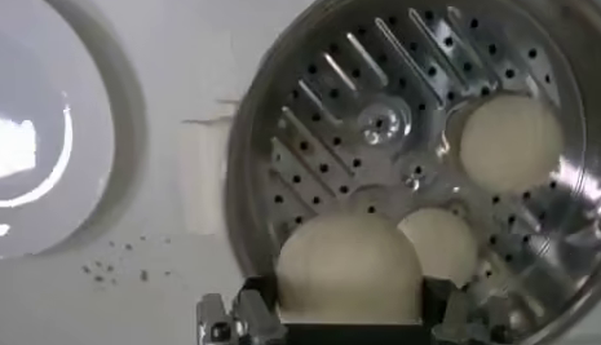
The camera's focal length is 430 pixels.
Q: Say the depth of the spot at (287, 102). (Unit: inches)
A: That's 13.3 inches.
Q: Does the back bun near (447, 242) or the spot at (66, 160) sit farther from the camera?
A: I'd go with the spot at (66, 160).
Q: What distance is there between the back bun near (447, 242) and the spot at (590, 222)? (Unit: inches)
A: My estimate is 4.7 inches.
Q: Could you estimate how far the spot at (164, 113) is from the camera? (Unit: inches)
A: Depth: 19.3 inches.
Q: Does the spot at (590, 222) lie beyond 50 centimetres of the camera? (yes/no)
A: No
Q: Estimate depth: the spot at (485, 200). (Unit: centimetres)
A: The depth is 36.0 centimetres.
